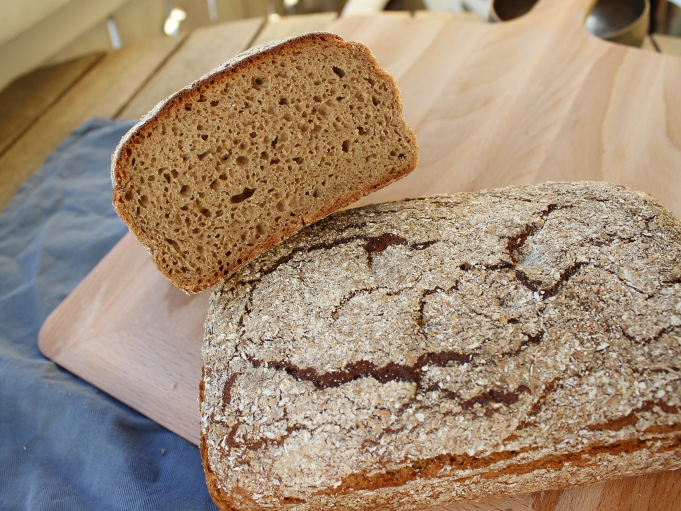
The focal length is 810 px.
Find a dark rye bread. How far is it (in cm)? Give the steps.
Location: (258, 155)
Edge pixels: (128, 223), (394, 82)
Size in pixels = sqrt((394 - 128)^2 + (223 - 82)^2) = 301 px
Physical size ≈ 10.5 cm
Distance = focal length * physical size / size in pixels = 810 * 10.5 / 301 = 28.3 cm
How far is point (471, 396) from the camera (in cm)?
24.5
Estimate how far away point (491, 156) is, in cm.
36.6
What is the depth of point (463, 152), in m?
0.372
